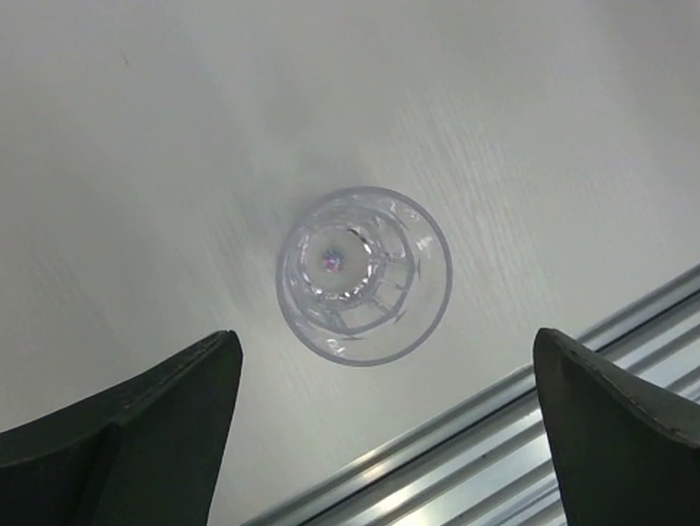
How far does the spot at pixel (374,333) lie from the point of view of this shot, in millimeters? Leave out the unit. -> 355
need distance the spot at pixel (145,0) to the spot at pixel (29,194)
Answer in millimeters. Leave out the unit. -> 122
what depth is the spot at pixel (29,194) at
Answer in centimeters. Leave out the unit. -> 31.1
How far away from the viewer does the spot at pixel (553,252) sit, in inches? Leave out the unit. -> 14.7
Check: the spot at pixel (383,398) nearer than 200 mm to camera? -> no
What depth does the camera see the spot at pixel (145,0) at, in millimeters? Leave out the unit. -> 313
